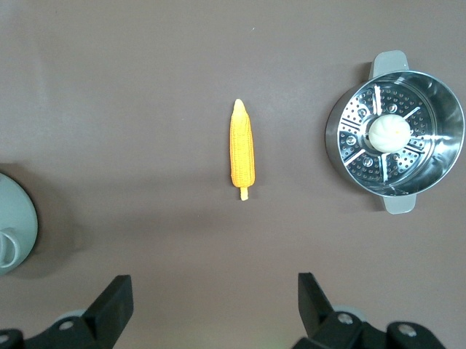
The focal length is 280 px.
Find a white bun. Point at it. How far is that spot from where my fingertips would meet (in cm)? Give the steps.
Where the fingertips would meet: pixel (216, 278), depth ≈ 16.4 cm
White bun: pixel (386, 132), depth ≈ 55.4 cm
Ahead = object depth − fingertip depth = 55.4 − 16.4 = 39.0 cm
Right of the fingertips ≈ 31.1 cm
Down from the fingertips ≈ -14.5 cm
Total distance = √(ahead² + right² + down²) = √(39.0² + 31.1² + (-14.5)²) = 51.9 cm
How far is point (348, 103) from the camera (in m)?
0.514
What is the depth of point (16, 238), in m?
0.536
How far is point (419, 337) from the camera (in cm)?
9.2
